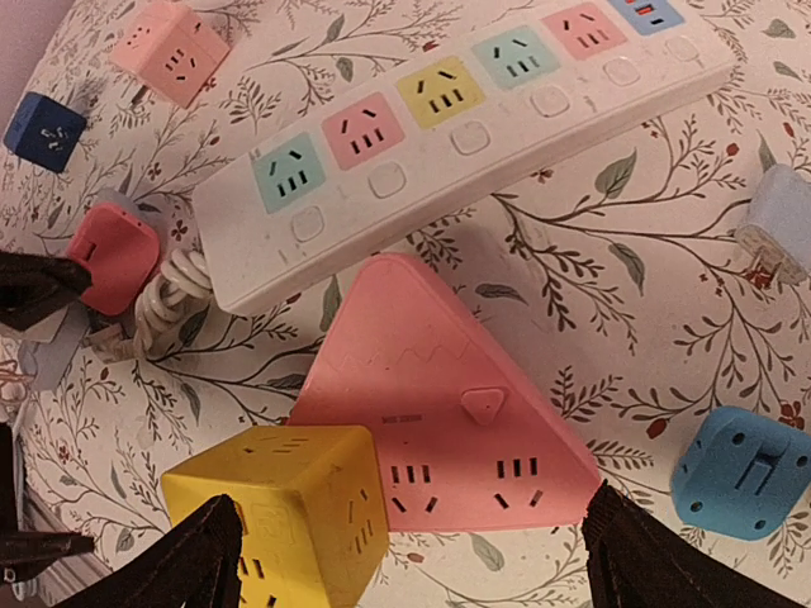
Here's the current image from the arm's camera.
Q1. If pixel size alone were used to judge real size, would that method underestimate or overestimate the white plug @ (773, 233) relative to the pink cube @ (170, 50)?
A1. overestimate

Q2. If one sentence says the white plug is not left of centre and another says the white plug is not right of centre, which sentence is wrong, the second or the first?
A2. the second

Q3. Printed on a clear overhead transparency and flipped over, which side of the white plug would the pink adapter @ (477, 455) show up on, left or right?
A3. right

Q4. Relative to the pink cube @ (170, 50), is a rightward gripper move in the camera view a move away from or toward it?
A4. away from

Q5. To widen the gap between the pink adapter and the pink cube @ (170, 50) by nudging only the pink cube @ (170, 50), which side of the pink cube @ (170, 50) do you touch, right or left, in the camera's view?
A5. right

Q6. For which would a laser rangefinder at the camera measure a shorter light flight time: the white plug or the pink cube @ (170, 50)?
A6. the white plug

